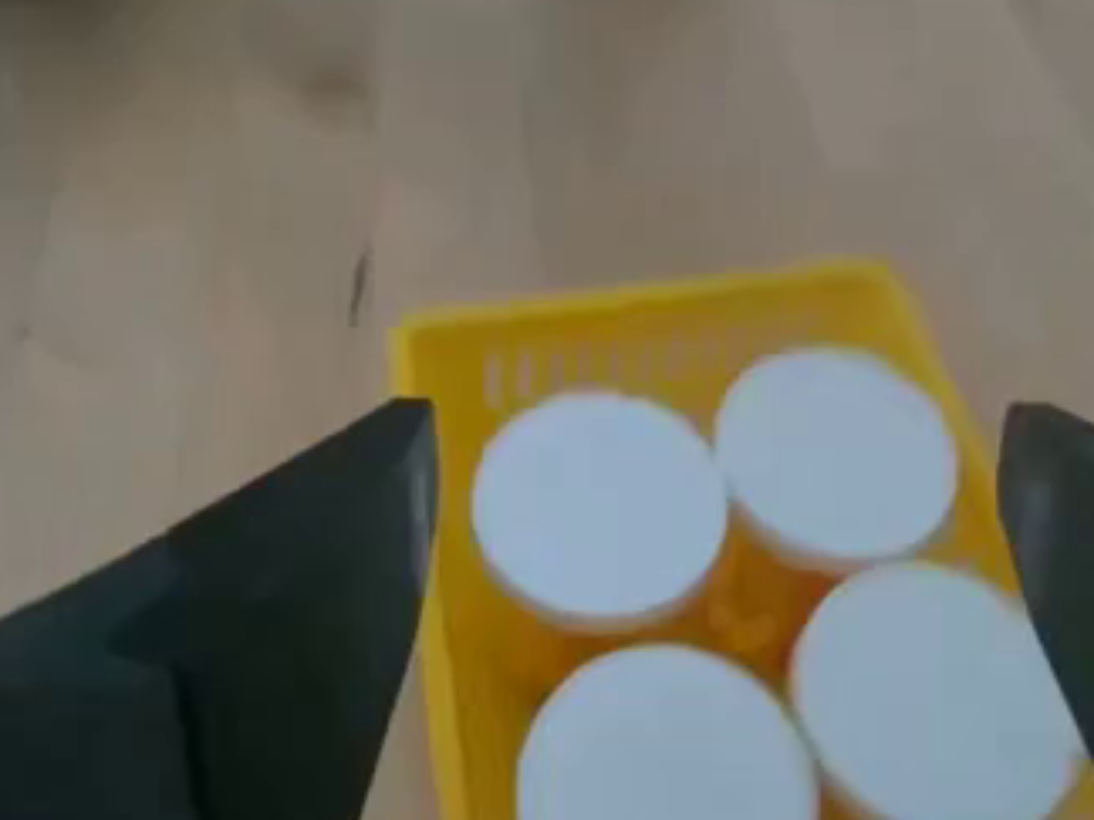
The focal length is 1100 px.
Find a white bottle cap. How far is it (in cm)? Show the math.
Location: (599, 484)
Edges: (474, 511), (727, 511)
Size in the image = 727 - 474 = 253 px
True size ≈ 4.4 cm
Distance = focal length × true size / size in the image = 1100 × 4.4 / 253 = 19.1 cm
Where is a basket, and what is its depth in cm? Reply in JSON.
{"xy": [660, 339], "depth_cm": 24.1}
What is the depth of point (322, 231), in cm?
31.4
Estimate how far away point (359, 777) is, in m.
0.09
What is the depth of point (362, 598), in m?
0.09
